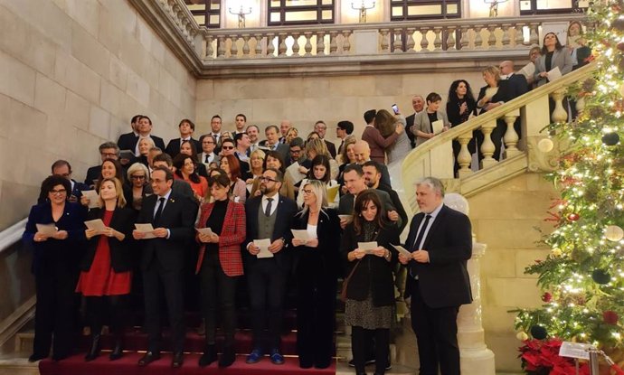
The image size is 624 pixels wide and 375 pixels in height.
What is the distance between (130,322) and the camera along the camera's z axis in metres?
5.13

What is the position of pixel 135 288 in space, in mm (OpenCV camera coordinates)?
(-1754, 1005, 5082)

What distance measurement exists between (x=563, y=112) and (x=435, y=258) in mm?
3475

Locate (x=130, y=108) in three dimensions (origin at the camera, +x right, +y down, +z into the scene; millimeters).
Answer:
(-2954, -1282, 8344)

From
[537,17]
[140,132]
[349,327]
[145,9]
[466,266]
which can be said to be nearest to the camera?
[466,266]

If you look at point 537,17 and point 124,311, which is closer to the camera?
point 124,311

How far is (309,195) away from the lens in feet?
14.2

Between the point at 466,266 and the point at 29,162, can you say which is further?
the point at 29,162

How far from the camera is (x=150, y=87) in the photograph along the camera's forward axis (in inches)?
359

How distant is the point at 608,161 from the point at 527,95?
2.25m

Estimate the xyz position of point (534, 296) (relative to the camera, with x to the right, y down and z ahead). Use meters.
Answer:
(2.59, 1.27, 5.95)

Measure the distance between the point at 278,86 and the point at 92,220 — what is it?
293 inches

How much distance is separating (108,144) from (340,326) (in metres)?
3.28

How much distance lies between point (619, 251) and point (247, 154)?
189 inches

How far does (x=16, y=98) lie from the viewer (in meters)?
5.58

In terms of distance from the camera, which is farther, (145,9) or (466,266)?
(145,9)

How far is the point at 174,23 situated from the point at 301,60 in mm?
2696

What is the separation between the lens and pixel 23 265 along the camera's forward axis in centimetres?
522

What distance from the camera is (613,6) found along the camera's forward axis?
4051mm

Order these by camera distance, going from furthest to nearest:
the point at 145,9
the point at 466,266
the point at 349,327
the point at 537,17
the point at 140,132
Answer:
the point at 537,17 > the point at 145,9 > the point at 140,132 > the point at 349,327 > the point at 466,266

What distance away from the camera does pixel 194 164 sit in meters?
5.70

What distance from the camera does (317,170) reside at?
194 inches

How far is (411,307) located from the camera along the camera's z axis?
392cm
